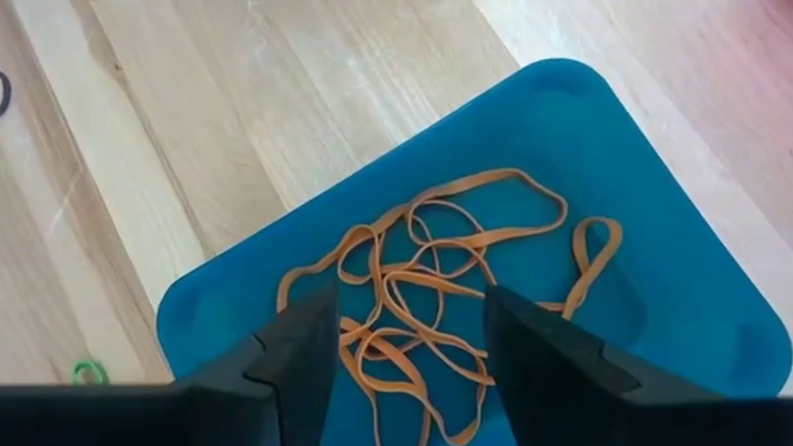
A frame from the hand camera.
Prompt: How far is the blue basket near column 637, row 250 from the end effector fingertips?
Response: 0.125 m.

